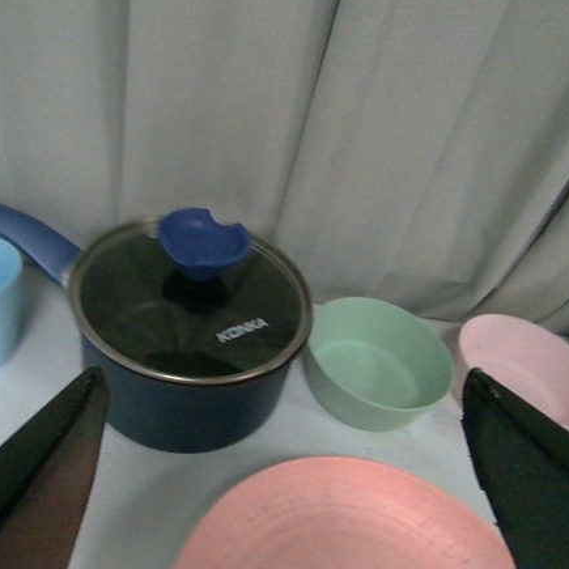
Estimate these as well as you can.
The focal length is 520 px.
How much should the hand move in the plane perpendicular to the gripper's axis to point right at the pink plate at <344, 522>?
Answer: 2.6 in right, then 9.3 in down
